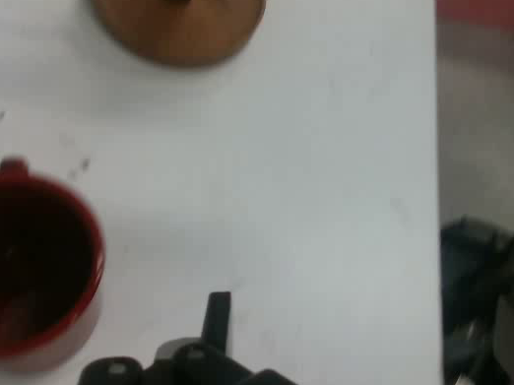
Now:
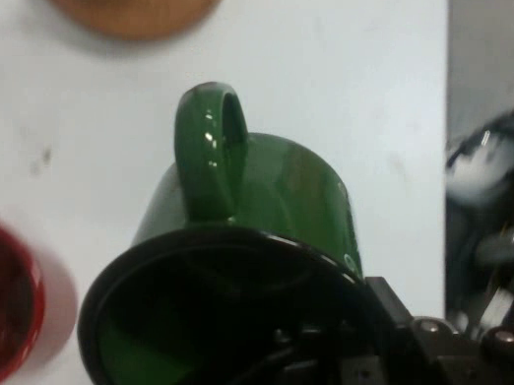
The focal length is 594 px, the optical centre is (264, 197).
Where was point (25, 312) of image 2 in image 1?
[41, 311]
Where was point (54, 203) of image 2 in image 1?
hidden
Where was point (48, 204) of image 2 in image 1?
hidden
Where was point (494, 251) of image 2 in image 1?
[449, 350]
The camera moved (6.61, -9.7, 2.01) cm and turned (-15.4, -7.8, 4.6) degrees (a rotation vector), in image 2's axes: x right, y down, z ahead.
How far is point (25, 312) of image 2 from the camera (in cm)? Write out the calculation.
Same point in image 1: (41, 311)
Lens distortion: small
Corrected for the turn = (41, 311) rotated by (15.4, 7.8, -4.6) degrees = (136, 162)
Disparity in y = 162 - 312 = -150 px
Pixels from centre = 162 - 197 = -35 px
Depth = (focal length × move down - pixels from centre × move ahead) / disparity = (594 × (-9.7) - (-35) × 2.01) / (-150) = (-5761.8 - (-70.35)) / (-150) = -5691.45 / (-150) = 37.9 cm
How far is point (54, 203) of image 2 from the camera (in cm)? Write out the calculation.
Same point in image 1: hidden, so can't triangulate
Depth by eye ≈ 39.9 cm
